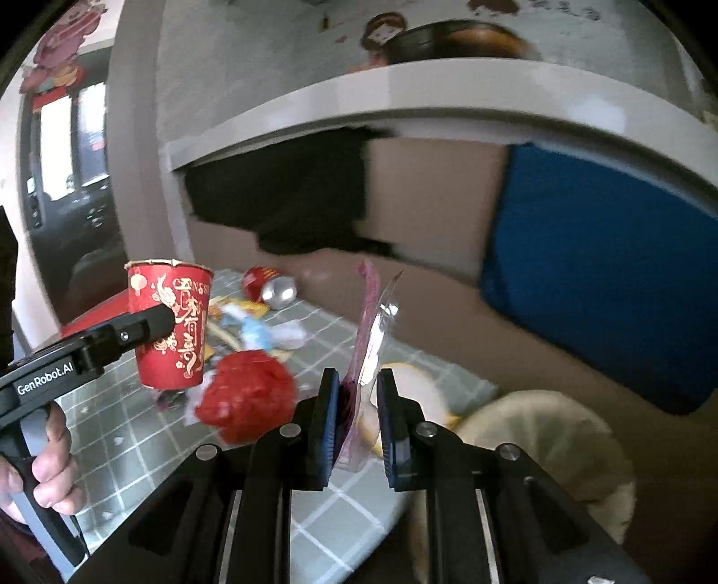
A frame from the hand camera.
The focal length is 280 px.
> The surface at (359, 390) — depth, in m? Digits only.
0.10
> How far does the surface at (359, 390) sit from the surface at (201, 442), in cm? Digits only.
24
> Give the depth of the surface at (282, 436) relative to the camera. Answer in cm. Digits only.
7
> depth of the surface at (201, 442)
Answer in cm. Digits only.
23
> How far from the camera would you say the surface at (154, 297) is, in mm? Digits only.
135
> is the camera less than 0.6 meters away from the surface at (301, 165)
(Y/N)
Y
